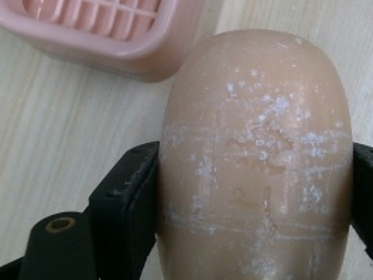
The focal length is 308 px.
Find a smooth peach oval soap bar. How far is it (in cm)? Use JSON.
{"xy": [257, 166], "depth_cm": 7.4}
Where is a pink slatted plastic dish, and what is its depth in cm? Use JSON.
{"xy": [99, 17], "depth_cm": 12.8}
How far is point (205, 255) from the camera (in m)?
0.075
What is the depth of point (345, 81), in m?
0.151
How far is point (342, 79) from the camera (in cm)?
15.1
